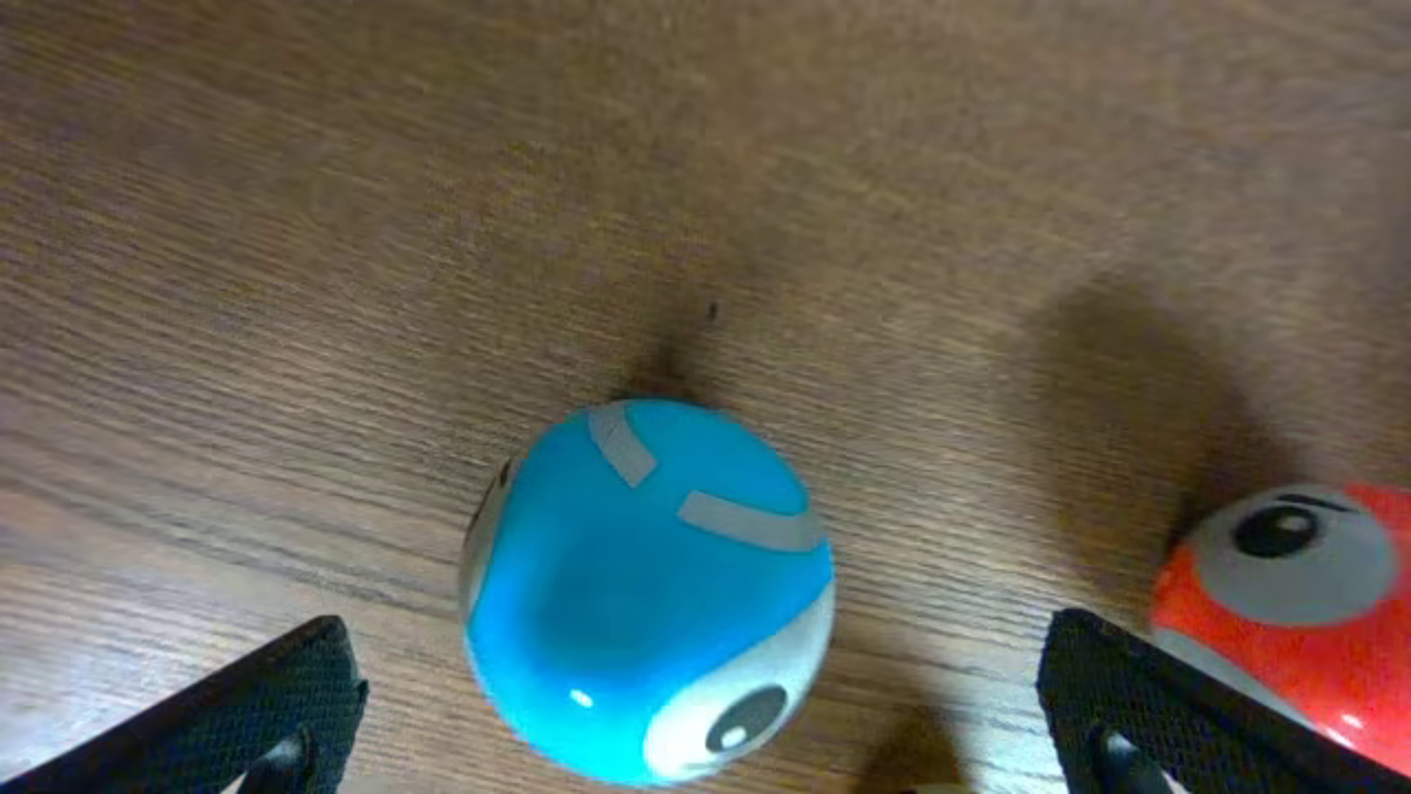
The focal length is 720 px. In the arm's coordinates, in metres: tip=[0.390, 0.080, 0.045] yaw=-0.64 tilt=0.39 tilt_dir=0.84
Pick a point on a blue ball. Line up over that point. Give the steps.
Blue ball: pixel (649, 554)
Going straight down, the gripper lands at: (700, 651)
Error right in the image ≈ -0.008 m
Error up in the image ≈ 0.012 m
Image right, in the arm's axes = (cos(yaw), sin(yaw)) = (cos(-0.64), sin(-0.64)) = (0.802, -0.597)
Image up, in the arm's axes = (-sin(yaw), cos(yaw)) = (0.597, 0.802)
Move = error right × image right + error up × image up = -0.008 × (0.802, -0.597) + 0.012 × (0.597, 0.802) = (0.001, 0.014) m
Goal = tip + move = (0.390, 0.080) + (0.001, 0.014) = (0.391, 0.094) m
Distance to move = √(0.001² + 0.014²) = 0.014 m
Already lined up (within 0.02 m)? 0.014 < 0.02, so yes
